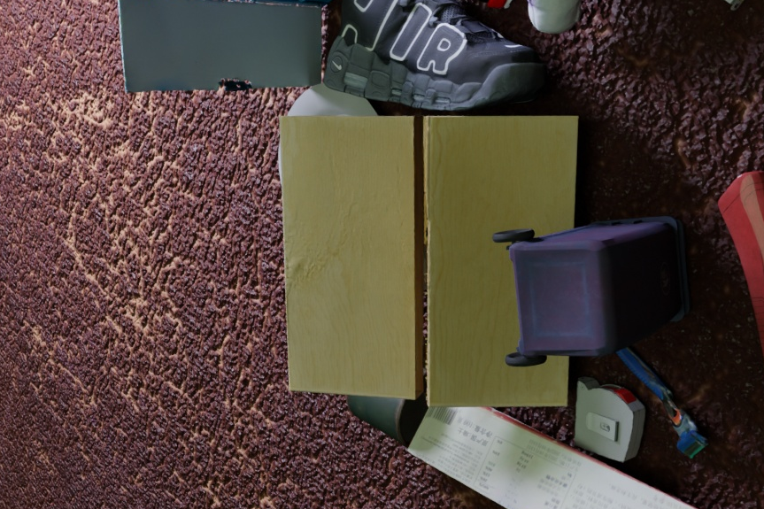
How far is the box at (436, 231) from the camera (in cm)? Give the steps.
Edges: (282, 224), (574, 224)
Actual size ≈ 25.3 cm
Apparent size = 574 - 282 = 292 px
Focal length ≈ 810 px
Distance from the camera = focal length × actual size / apparent size = 810 × 25.3 / 292 = 70.2 cm
